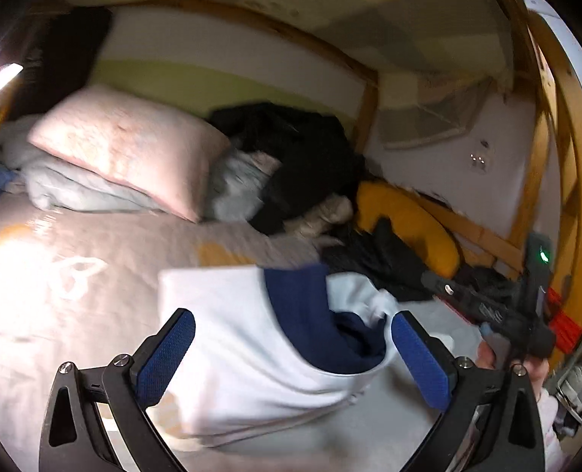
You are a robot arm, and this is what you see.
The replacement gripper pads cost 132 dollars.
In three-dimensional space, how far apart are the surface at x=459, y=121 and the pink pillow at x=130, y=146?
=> 117.4 cm
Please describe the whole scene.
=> A wide-angle view looks across a bed with a greyish cover, where a white and navy piece of clothing lies folded between the gripper's fingers. Behind it are a pale pillow, a dark heap of fabric and something mustard yellow. On the right, a hand is near another black device, and wooden framing curves up because of the lens.
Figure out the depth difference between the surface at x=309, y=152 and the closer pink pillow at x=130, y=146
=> 28.0 cm
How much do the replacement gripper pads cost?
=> 132 dollars
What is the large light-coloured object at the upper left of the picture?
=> A pale pink pillow
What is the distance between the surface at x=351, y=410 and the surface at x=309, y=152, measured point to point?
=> 75.0 cm
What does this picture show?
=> A two-fingered gripper is positioned around a folded white and navy garment on a bed, with pillows and other clothes behind it.
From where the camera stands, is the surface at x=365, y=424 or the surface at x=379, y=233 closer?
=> the surface at x=365, y=424
